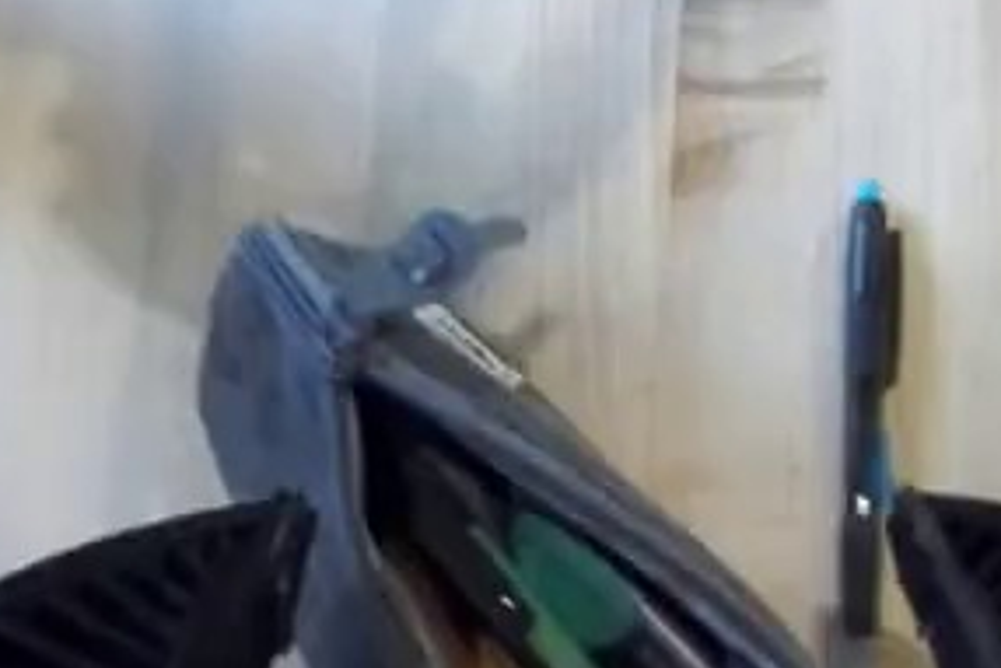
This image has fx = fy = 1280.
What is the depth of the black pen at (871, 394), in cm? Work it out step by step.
Real span: about 13.2 cm
Edge pixels: (868, 634), (874, 183)
Span in the image = sqrt((874 - 868)^2 + (634 - 183)^2) = 451 px
Depth = focal length * real span / span in the image = 1280 * 13.2 / 451 = 37.5 cm
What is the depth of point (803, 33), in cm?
39.4
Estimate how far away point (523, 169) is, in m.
0.39
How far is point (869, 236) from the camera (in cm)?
37.7
